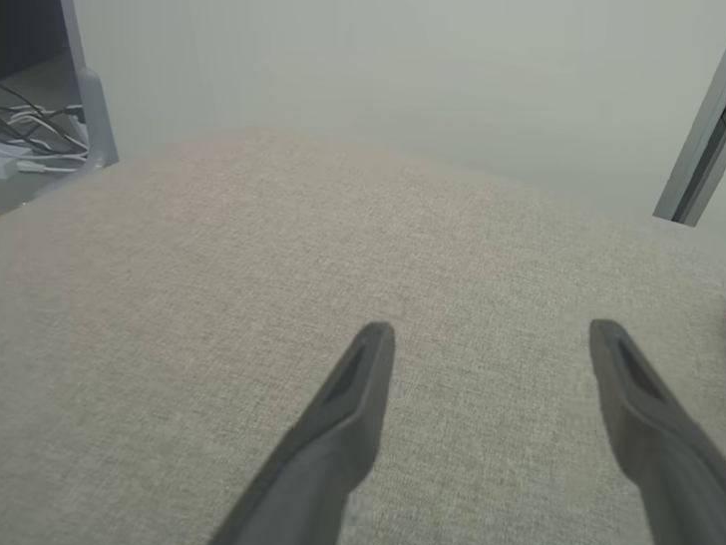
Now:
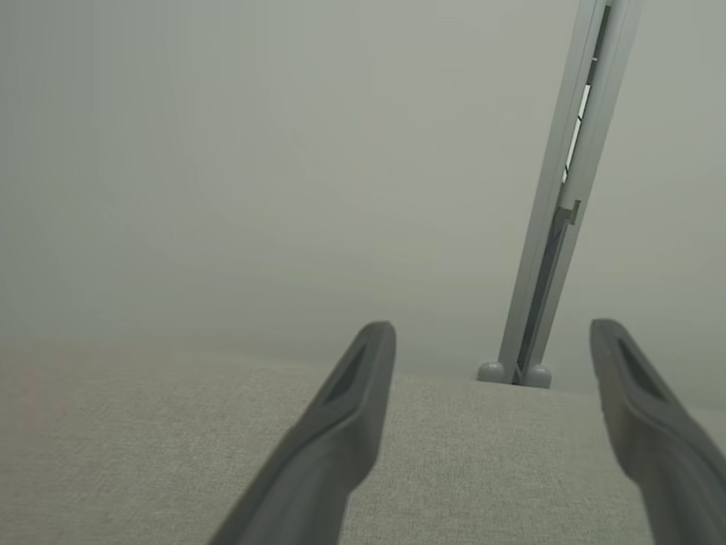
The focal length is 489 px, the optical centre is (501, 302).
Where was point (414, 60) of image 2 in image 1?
out of view
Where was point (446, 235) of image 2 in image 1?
[625, 81]
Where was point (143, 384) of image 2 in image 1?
[381, 159]
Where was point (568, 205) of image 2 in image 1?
out of view
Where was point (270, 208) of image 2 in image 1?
[462, 39]
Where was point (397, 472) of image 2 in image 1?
[594, 249]
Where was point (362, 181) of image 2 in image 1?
[552, 16]
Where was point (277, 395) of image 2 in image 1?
[486, 184]
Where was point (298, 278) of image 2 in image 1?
[477, 114]
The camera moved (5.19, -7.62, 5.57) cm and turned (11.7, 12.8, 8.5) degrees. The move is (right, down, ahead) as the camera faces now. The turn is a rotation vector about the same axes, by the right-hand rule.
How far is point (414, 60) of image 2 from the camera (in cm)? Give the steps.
Match in image 1: out of view, so can't triangulate
Estimated depth ≈ 57.7 cm
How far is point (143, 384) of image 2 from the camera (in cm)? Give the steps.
Match in image 1: (381, 159)
Lens distortion: too large to triangulate
Estimated depth ≈ 34.7 cm
